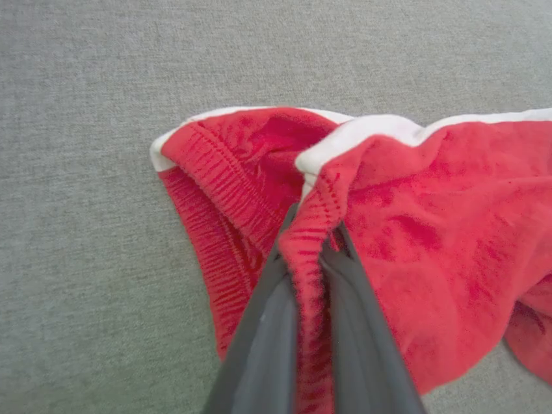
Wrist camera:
[request] Taking depth into account, what's the distance between pixel [106, 400] and pixel [181, 234]?
[reply] 64 mm
[request] Estimate the camera's range to pixel [483, 297].
[reply] 126 mm
[request] Between pixel [229, 55] and pixel [181, 234], what's closest to the camera?
[reply] pixel [181, 234]
[request] Measure how far pixel [540, 311] and pixel [292, 257] are from each other.
[reply] 154 mm
[request] What's the camera's distance to pixel [292, 257]?
[reply] 77 mm
[request] Straight-line distance, pixel [229, 55] to pixel [483, 297]?
[reply] 166 mm
